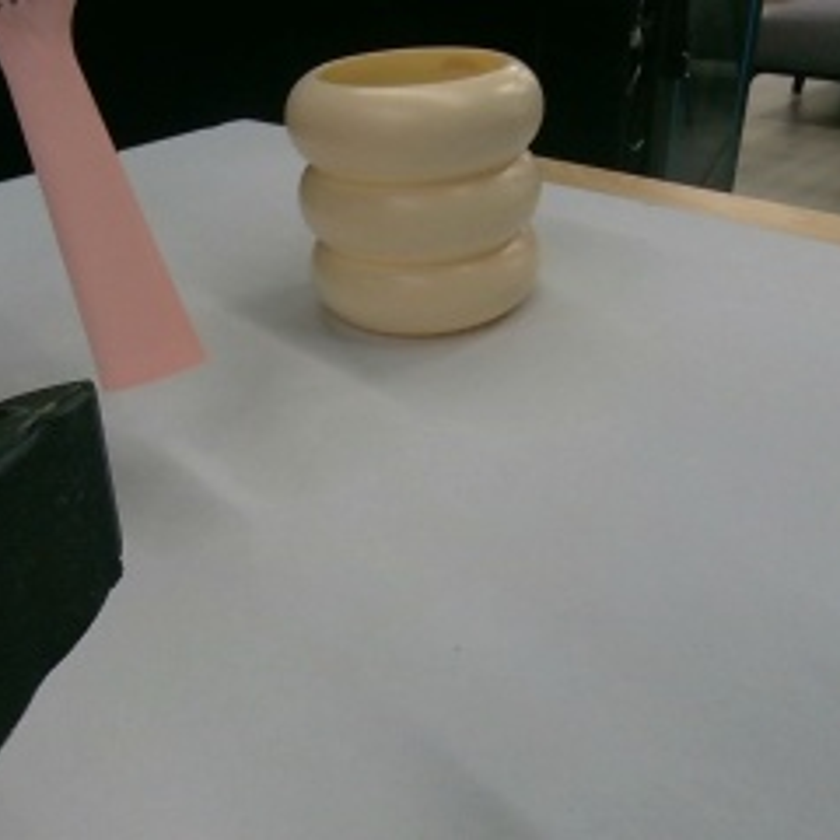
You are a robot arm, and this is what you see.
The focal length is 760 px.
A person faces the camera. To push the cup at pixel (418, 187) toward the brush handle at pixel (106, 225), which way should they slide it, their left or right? right
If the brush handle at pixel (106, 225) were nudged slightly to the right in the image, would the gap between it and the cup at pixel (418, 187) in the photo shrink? yes
